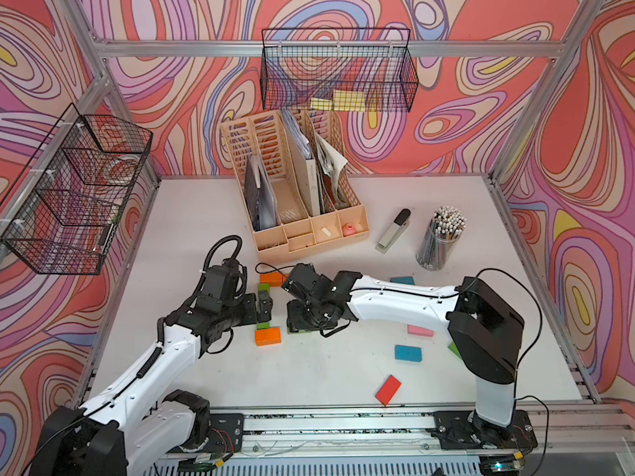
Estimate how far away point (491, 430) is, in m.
0.65
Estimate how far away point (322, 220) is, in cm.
101.1
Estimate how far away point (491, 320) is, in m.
0.52
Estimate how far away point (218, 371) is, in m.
0.83
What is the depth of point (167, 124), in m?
1.10
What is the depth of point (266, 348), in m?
0.87
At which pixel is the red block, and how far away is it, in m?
(390, 387), 0.808 m
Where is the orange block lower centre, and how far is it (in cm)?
(269, 337), 87.8 cm
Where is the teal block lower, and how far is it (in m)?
(412, 354), 0.851 m
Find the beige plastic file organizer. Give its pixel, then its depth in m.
(300, 193), 1.058 m
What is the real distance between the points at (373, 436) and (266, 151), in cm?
78.2
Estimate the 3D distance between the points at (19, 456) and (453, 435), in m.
0.85
